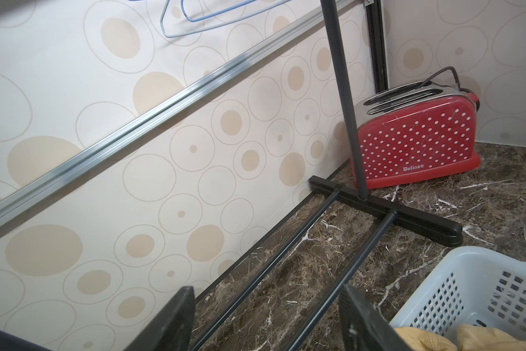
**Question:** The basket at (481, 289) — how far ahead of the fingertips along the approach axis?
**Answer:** About 13.3 cm.

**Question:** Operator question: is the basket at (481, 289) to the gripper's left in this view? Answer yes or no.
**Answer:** No.

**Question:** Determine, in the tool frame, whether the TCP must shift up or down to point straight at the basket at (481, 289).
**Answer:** Down.

